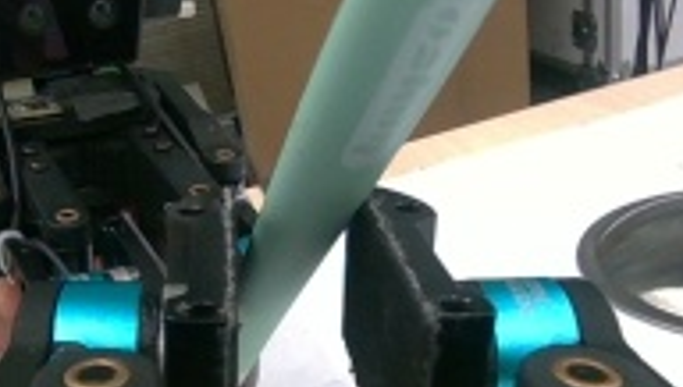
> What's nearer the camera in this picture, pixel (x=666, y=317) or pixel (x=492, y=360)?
pixel (x=492, y=360)
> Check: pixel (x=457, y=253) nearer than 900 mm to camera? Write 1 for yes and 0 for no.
1
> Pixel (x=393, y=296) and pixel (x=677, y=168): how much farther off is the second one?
432 mm
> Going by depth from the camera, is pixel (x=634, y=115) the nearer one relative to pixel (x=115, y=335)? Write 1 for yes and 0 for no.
0
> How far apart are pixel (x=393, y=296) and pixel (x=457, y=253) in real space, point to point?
380 mm
